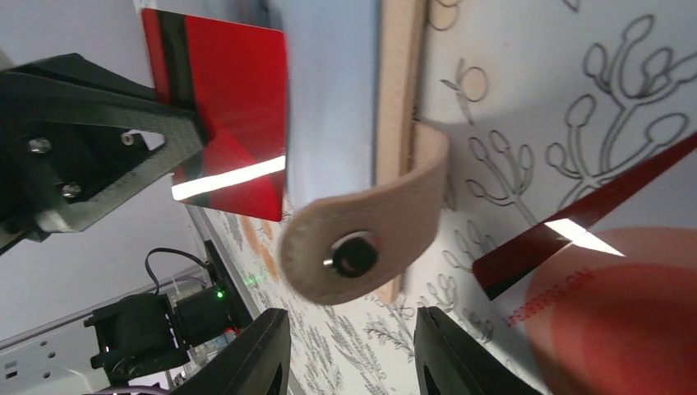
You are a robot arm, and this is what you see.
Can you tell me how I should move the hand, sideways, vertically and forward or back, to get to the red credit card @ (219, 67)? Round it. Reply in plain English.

5 centimeters to the left, 6 centimeters up and 7 centimeters forward in the gripper frame.

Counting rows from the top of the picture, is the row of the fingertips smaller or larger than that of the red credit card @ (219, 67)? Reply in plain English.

The row number is larger for the fingertips.

